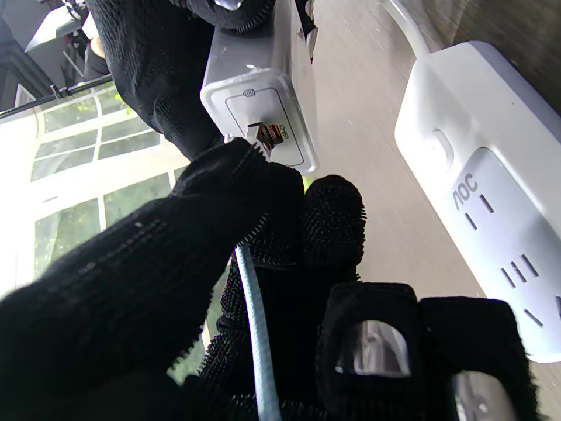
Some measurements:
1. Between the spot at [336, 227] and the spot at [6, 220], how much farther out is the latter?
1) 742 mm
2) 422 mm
1
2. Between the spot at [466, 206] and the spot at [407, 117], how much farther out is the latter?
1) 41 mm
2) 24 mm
2
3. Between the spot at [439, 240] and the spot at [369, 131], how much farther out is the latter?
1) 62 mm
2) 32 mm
1
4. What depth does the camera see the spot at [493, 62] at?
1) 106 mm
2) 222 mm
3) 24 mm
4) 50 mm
1
